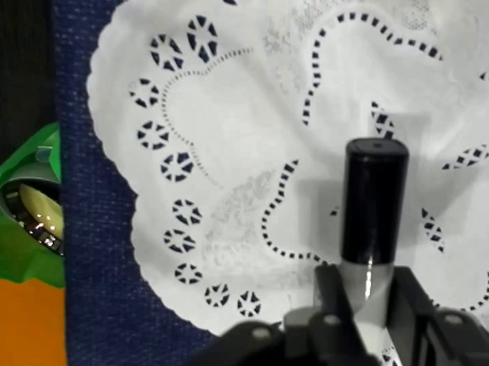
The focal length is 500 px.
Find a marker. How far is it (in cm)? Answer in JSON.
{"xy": [377, 156], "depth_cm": 14.7}
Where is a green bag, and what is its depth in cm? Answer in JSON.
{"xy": [7, 254], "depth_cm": 84.5}
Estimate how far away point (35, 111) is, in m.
0.99
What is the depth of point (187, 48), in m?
0.17
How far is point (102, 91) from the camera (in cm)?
17.9
